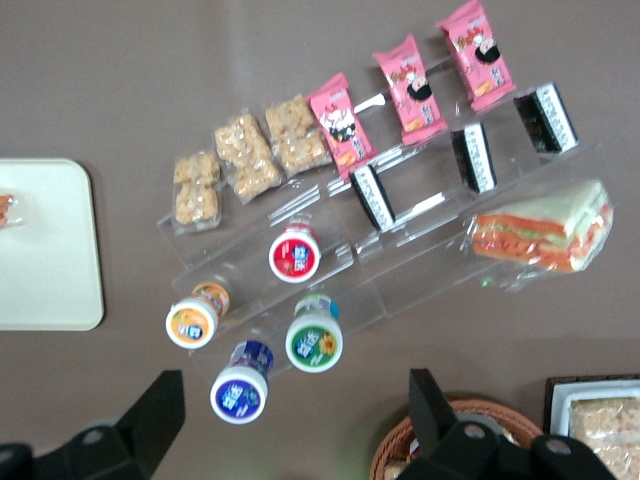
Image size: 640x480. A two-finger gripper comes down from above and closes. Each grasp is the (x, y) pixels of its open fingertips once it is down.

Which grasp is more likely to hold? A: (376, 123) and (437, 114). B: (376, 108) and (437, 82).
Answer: B

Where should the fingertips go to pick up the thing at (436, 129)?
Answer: [[383, 108], [431, 85]]

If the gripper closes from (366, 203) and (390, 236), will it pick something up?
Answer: No

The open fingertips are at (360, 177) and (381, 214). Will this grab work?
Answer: No

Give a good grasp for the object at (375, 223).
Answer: [[351, 205], [390, 185]]

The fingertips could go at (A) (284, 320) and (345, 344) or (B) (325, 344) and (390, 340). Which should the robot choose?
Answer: A

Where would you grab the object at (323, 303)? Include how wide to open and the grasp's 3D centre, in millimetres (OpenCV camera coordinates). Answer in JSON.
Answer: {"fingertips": [[278, 329], [351, 335]], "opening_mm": 75, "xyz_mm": [-10, 95, 398]}

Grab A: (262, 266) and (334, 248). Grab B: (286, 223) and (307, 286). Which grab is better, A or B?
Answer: A

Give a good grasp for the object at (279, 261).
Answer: [[263, 259], [330, 252]]

